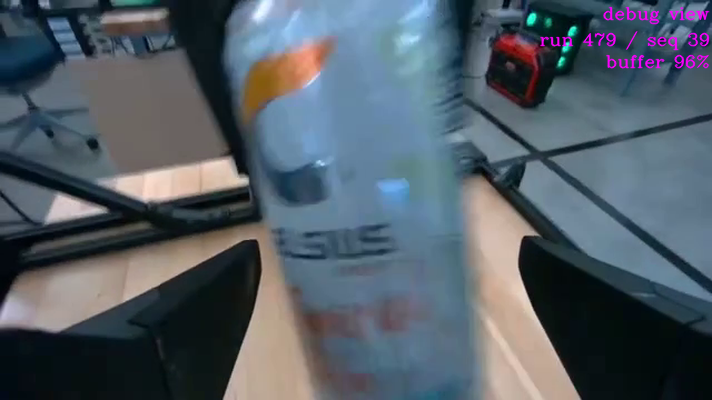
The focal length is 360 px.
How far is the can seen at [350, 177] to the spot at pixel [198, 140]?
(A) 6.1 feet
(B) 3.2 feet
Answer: A
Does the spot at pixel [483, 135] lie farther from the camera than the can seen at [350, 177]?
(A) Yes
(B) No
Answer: A
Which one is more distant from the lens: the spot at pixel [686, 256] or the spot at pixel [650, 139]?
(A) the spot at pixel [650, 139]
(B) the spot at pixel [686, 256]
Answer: A
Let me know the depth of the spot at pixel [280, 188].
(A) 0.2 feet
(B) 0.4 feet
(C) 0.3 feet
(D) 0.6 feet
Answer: C
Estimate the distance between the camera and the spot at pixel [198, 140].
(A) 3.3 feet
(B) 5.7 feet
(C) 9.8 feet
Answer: B
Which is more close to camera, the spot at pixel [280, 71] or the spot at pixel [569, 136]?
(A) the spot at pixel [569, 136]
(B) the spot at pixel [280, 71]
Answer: B
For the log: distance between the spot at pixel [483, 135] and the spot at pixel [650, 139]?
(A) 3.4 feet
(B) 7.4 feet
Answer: A
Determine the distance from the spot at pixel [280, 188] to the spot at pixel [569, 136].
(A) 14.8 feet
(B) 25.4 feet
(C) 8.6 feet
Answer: C
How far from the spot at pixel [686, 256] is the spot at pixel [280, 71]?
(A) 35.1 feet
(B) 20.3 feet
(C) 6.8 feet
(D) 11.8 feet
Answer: C
